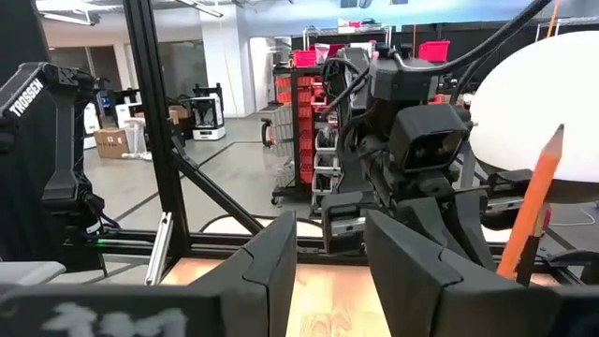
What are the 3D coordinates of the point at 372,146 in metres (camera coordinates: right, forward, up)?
(0.075, 0.312, 0.024)

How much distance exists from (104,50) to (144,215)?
350.9 centimetres

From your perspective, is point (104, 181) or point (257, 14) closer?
point (104, 181)

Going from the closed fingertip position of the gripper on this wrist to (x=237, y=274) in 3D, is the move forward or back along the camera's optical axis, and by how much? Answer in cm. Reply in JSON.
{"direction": "back", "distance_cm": 4.8}

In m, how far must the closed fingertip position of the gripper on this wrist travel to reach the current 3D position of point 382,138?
0.22

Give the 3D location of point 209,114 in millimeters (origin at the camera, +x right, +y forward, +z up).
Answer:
(-1589, 5242, 958)

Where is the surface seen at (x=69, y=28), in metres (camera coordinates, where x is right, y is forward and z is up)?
(-3.539, 4.574, 2.164)

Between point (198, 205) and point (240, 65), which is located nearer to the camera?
point (198, 205)

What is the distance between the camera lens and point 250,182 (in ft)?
10.76

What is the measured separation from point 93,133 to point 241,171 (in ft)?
8.22

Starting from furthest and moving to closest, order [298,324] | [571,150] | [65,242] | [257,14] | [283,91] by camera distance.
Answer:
[257,14] → [283,91] → [65,242] → [298,324] → [571,150]

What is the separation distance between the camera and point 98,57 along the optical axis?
15.442 feet

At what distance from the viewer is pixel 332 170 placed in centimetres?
231.1

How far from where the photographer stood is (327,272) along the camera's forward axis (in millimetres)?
575

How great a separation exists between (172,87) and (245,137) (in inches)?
63.76

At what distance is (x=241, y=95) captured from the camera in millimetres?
5522

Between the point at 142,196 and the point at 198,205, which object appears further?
the point at 142,196

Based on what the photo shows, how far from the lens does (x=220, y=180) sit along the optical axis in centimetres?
338.2

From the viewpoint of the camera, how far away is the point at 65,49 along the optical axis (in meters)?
4.64

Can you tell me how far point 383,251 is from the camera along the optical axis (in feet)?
0.28

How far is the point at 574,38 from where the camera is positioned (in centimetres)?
31.5

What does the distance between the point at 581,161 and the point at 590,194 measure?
50mm

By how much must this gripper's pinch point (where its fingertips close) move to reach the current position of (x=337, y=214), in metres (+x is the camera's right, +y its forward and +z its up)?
(0.018, 0.129, -0.017)

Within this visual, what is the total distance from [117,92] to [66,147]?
4.78m

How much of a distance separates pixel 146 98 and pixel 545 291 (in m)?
0.60

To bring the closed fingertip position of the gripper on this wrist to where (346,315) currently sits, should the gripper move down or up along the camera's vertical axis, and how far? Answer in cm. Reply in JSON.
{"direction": "down", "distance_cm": 21.2}

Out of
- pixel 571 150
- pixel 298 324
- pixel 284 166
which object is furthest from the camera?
pixel 284 166
